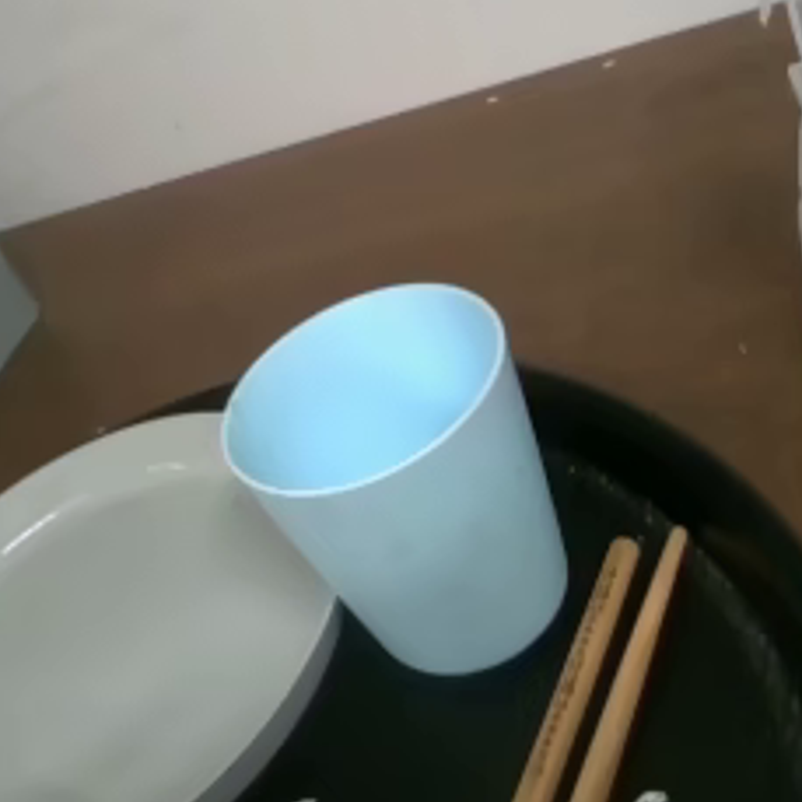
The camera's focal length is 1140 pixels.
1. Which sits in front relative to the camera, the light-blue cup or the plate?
The closer one is the light-blue cup.
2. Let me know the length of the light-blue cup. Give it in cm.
It measures roughly 10.2 centimetres.
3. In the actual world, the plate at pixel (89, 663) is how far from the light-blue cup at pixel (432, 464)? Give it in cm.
Roughly 17.5 centimetres.
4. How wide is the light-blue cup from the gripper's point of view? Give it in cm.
It measures about 6.6 centimetres.
